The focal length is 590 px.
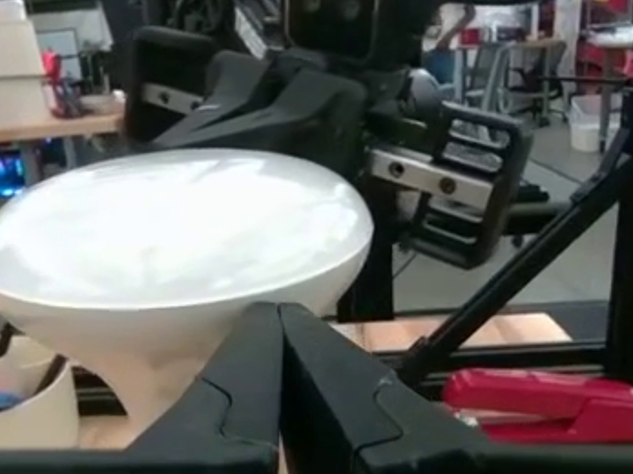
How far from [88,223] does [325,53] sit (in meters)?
0.158

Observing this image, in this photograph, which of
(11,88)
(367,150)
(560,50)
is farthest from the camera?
(560,50)

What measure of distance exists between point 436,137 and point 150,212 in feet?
0.447

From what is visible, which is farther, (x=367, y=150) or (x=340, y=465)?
(x=367, y=150)

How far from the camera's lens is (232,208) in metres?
0.140

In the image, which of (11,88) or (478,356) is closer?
(478,356)

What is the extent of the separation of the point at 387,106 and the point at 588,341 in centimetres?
53.9

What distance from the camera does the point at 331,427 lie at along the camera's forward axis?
0.233ft

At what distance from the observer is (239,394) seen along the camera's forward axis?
0.225ft

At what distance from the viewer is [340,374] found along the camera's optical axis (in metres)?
0.076

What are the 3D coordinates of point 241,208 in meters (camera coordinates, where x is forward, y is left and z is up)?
(0.140, 0.018, 0.007)

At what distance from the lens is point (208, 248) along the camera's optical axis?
0.125 metres

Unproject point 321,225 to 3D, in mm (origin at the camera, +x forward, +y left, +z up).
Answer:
(134, -1, 3)

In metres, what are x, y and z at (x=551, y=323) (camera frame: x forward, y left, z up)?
(0.761, -0.280, -0.104)

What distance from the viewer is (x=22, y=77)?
2.022 m

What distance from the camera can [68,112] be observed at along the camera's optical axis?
2143 mm

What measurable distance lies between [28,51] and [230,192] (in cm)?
222.7

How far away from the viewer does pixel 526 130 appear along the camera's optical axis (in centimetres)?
22.7

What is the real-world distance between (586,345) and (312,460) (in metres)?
0.678

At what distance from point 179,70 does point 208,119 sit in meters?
0.061

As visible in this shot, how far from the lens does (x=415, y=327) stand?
0.771m

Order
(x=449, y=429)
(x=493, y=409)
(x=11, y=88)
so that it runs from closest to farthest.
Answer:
(x=449, y=429), (x=493, y=409), (x=11, y=88)

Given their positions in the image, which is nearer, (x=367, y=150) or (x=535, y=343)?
(x=367, y=150)
